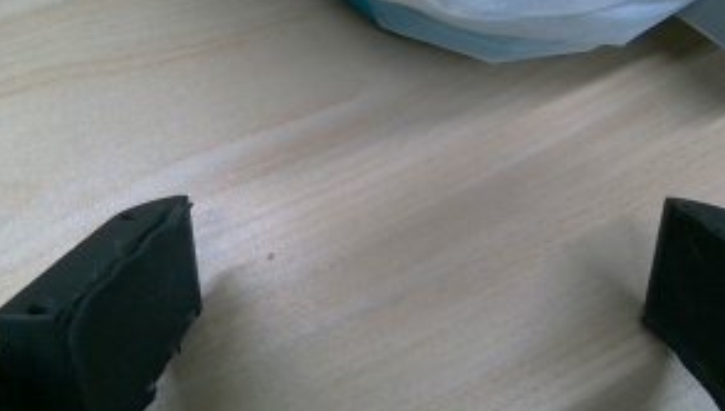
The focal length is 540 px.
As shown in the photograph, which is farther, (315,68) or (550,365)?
(315,68)

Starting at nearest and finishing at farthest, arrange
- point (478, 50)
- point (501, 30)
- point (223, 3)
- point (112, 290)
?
1. point (112, 290)
2. point (501, 30)
3. point (478, 50)
4. point (223, 3)

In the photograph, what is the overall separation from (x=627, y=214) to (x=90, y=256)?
0.326 ft

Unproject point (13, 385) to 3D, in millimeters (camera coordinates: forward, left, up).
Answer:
(60, 39, -20)

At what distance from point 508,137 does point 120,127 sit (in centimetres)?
8.8

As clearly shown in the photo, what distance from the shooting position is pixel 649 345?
9.9cm

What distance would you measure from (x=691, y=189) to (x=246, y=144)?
9.7 cm

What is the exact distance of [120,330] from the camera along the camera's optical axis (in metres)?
0.068

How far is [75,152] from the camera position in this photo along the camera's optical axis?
0.397 ft

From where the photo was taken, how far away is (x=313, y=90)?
0.127 meters

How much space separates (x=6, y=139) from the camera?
0.123 m

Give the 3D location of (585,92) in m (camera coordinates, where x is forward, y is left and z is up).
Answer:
(0.124, -0.052, 0.027)

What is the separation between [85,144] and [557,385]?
11.1cm

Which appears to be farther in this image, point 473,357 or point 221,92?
point 221,92

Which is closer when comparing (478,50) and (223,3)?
(478,50)

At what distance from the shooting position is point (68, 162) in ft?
0.393

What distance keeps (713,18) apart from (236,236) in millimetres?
104

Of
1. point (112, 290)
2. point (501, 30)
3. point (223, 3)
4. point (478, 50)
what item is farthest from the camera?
point (223, 3)

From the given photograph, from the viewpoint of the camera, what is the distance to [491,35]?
10.9cm

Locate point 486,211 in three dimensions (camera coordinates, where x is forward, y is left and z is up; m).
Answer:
(0.112, -0.026, -0.001)

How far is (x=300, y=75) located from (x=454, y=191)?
0.047 m

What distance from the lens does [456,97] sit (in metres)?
0.125

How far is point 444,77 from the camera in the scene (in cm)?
12.7
